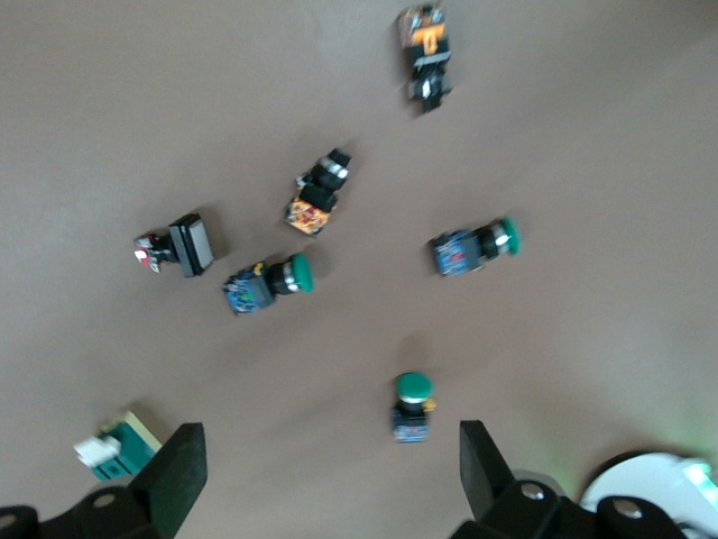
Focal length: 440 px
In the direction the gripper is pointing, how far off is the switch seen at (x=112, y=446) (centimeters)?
25.3
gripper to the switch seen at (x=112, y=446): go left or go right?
left
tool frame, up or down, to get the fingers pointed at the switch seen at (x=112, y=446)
down
